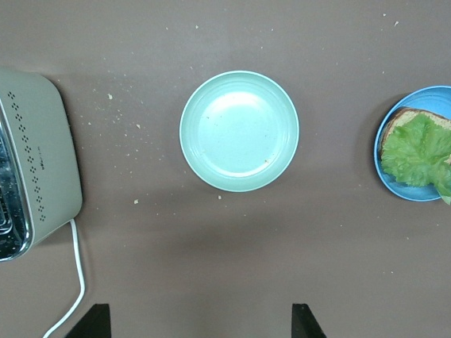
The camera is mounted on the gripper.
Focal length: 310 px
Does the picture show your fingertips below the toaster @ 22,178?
Yes
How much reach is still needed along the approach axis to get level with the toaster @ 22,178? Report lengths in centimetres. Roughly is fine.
21 cm
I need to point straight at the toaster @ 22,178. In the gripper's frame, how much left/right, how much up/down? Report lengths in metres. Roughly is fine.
Left by 0.23 m and up by 0.06 m
